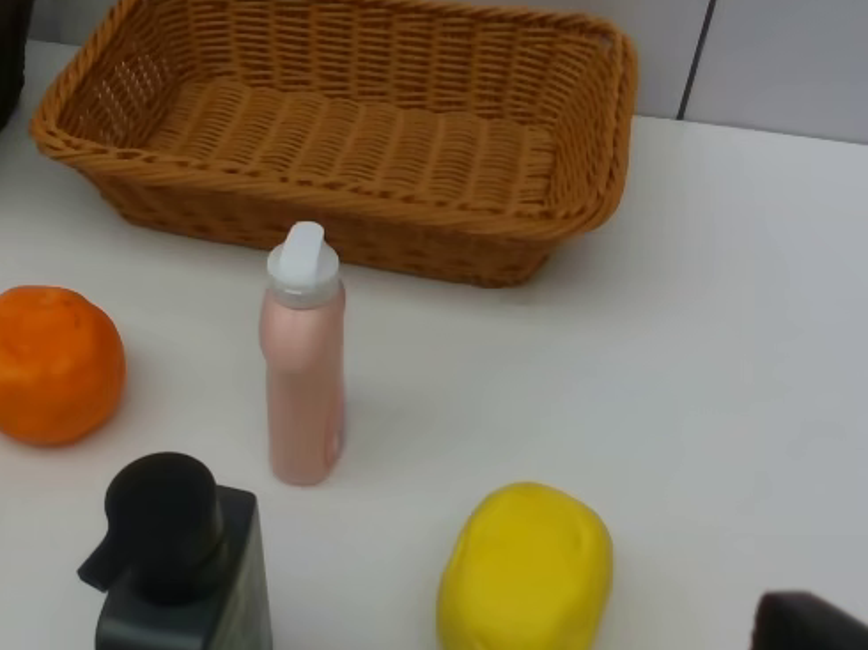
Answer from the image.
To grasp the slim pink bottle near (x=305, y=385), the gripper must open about 1.3 inches.
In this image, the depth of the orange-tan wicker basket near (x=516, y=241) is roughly 19.8 inches.
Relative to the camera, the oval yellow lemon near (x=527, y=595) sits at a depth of 14.6 inches.
